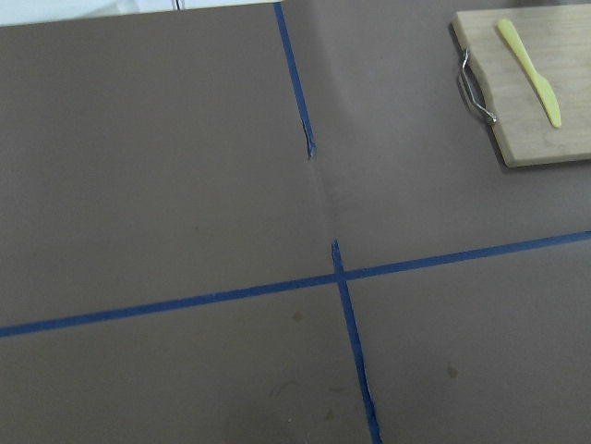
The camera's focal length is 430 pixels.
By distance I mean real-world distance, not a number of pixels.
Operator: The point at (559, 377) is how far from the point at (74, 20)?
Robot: 27.8 inches
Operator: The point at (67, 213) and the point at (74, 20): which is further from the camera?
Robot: the point at (74, 20)
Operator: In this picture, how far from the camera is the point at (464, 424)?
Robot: 16.2 inches
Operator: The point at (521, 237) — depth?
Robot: 19.2 inches
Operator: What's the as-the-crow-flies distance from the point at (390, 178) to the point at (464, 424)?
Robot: 10.5 inches
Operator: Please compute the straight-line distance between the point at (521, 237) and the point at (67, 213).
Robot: 19.7 inches
